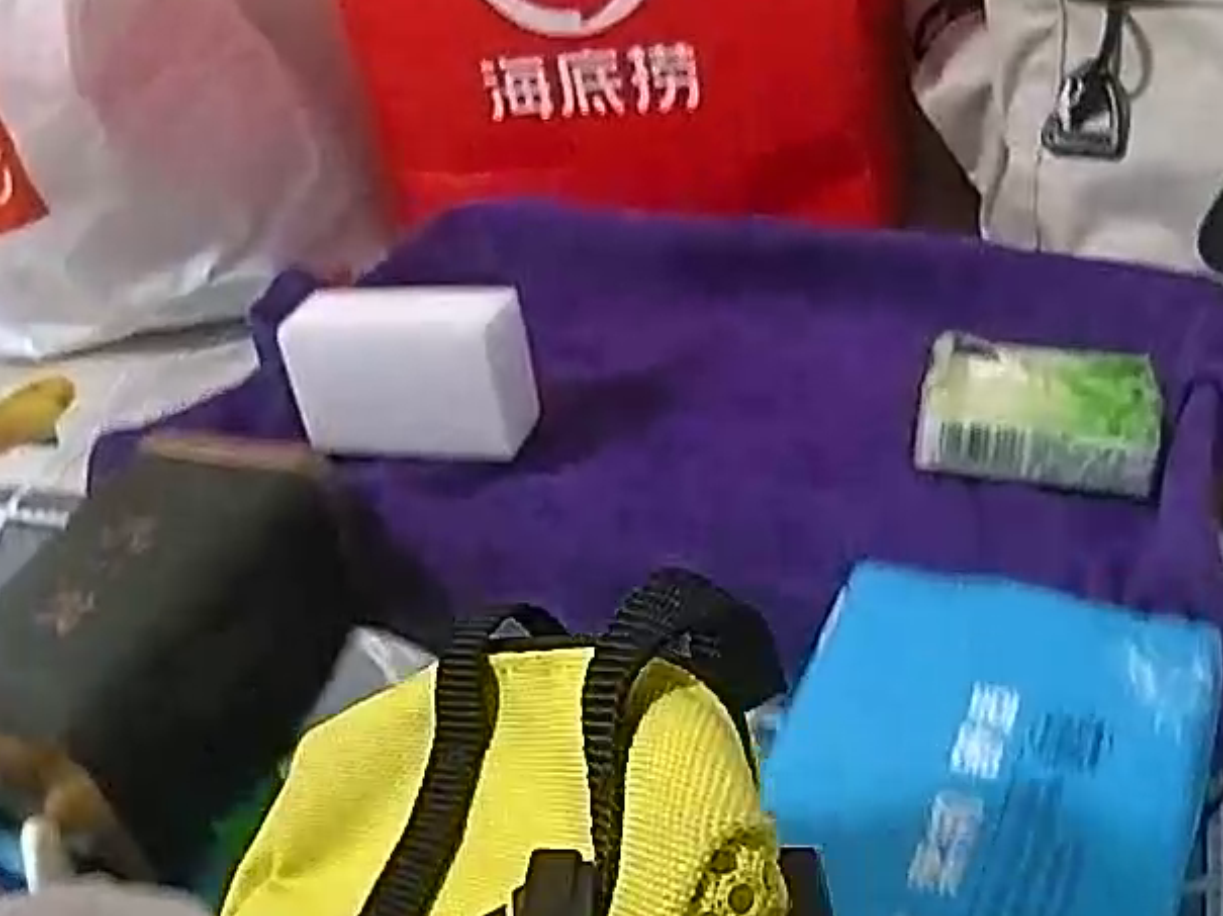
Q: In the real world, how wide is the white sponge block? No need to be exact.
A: Approximately 2 inches
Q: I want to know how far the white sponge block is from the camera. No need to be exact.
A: Approximately 16 inches
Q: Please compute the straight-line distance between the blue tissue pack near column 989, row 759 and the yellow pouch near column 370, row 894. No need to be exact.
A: Approximately 5 inches
